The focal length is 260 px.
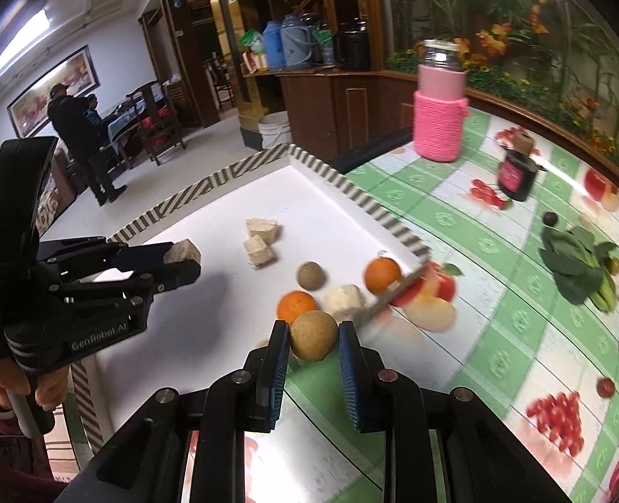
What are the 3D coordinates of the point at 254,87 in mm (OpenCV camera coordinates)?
(-425, -1266, 1636)

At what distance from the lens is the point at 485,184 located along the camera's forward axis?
28.9 centimetres

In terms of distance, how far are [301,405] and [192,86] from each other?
375.6cm

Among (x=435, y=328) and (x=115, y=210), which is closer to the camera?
(x=435, y=328)

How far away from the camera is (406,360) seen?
0.539ft

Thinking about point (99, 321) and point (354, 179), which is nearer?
point (99, 321)

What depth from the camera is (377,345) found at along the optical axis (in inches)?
6.93

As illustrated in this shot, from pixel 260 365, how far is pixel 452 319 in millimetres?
165

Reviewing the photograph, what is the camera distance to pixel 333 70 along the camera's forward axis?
3.639ft

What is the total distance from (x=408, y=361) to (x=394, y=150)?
316 millimetres

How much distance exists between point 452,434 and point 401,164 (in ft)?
1.146

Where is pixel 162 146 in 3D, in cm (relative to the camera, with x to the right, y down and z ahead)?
(-191.8, -139.6, 271.5)

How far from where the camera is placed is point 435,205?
0.269 meters

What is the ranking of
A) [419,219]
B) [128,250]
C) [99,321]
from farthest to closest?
[419,219] → [128,250] → [99,321]

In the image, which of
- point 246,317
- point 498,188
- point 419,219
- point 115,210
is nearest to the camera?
point 246,317

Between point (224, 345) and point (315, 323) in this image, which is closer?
point (315, 323)

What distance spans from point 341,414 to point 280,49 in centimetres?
168.9

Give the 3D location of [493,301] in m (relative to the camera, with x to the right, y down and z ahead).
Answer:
(0.163, 0.043, 0.179)

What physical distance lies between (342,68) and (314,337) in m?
1.419

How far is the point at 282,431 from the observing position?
0.462ft

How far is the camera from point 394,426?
51mm

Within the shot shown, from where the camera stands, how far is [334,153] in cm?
143.1

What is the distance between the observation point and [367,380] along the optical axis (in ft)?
0.246
